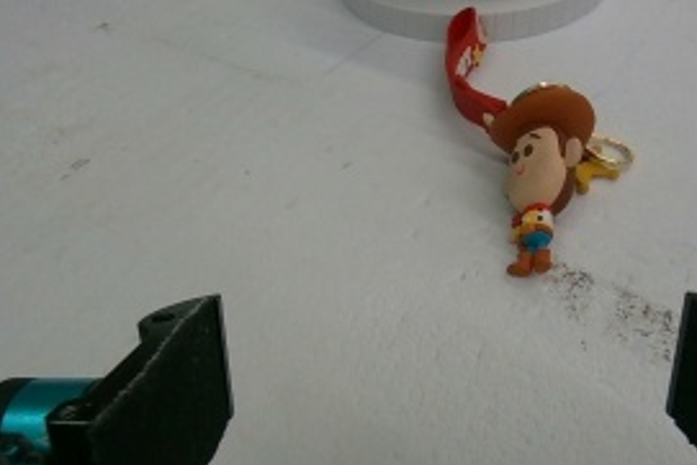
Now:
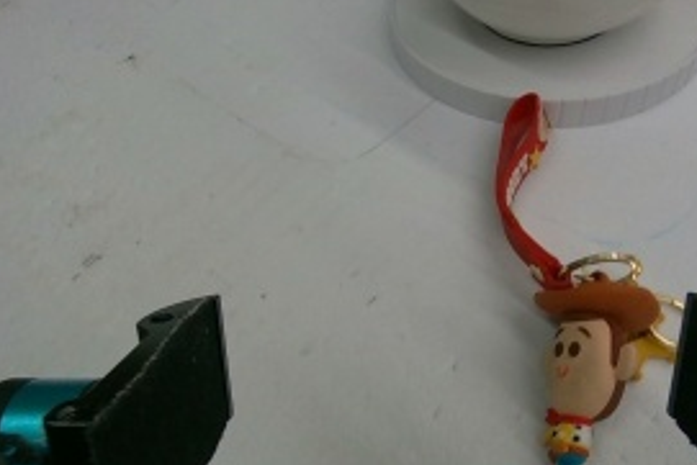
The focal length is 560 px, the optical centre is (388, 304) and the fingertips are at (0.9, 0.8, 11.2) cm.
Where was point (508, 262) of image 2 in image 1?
[465, 128]
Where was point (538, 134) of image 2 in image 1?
[478, 36]
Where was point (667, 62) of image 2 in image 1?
out of view
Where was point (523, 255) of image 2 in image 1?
[476, 114]
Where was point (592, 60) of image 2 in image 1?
out of view
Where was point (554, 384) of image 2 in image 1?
[514, 183]
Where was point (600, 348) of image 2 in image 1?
[549, 144]
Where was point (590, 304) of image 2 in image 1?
[535, 114]
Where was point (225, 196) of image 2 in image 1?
[202, 109]
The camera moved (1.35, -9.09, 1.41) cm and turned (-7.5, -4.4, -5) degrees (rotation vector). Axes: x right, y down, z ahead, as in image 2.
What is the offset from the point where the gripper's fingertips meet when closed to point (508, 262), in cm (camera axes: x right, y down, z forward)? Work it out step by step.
Same point in image 1: (465, 128)
Lens distortion: small
Corrected for the turn = (465, 128) rotated by (7.5, 4.4, 5) degrees = (534, 50)
Parallax in y = 50 − 262 = -212 px
Pixels from centre = 50 − 304 = -254 px
Depth = (focal length × move down − pixels from centre × move ahead) ÷ parallax = (560 × (-9.09) − (-254) × 1.41) ÷ (-212) = (-5090.4 − (-358.14)) ÷ (-212) = -4732.26 ÷ (-212) = 22.3 cm
Right of the camera = (x − centre x) × depth ÷ focal length = (508 − 388) × 22.3 ÷ 560 = 4.8 cm
Down from the camera = (y − centre y) × depth ÷ focal length = (262 − 304) × 22.3 ÷ 560 = -1.7 cm
From the fingertips = (right, down, depth) − fingertips = (4.8, -1.7, 22.3) − (0.9, 0.8, 11.2) = (3.9, -2.5, 11.1) cm
Between the fingers? no
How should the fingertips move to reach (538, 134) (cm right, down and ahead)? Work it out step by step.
Same point in image 1: (478, 36)
Lens distortion: small
Corrected for the turn = (478, 36) rotated by (7.5, 4.4, 5) degrees = (560, -55)
Parallax in y = -55 − 134 = -189 px
Pixels from centre = -55 − 304 = -359 px
Depth = (focal length × move down − pixels from centre × move ahead) ÷ parallax = (560 × (-9.09) − (-359) × 1.41) ÷ (-189) = (-5090.4 − (-506.19)) ÷ (-189) = -4584.21 ÷ (-189) = 24.3 cm
Right of the camera = (x − centre x) × depth ÷ focal length = (538 − 388) × 24.3 ÷ 560 = 6.5 cm
Down from the camera = (y − centre y) × depth ÷ focal length = (134 − 304) × 24.3 ÷ 560 = -7.4 cm
From the fingertips = (right, down, depth) − fingertips = (6.5, -7.4, 24.3) − (0.9, 0.8, 11.2) = (5.6, -8.2, 13.1) cm
Between the fingers? no
